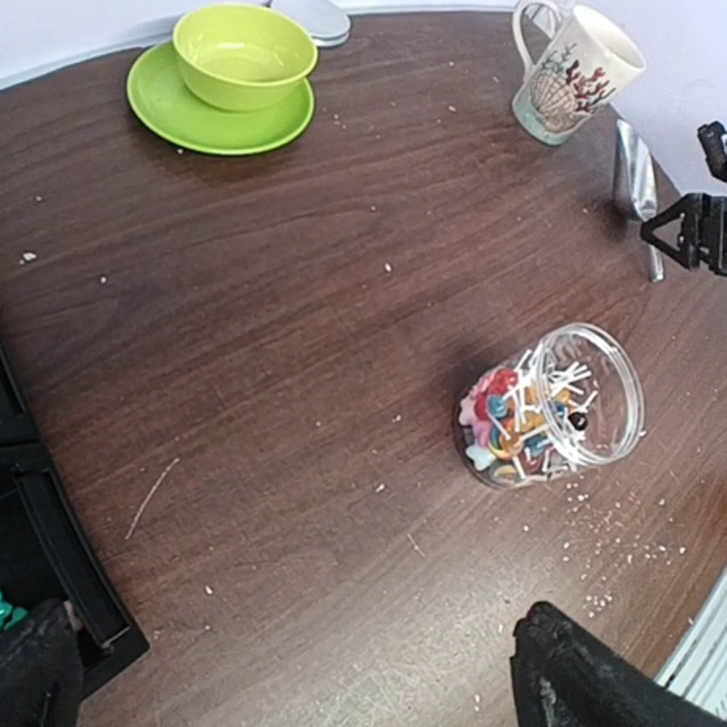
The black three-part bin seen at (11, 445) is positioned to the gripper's left.
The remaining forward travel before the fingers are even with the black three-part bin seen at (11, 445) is 13.3cm.
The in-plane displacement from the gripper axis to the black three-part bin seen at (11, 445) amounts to 14.1cm to the left and 4.5cm down.
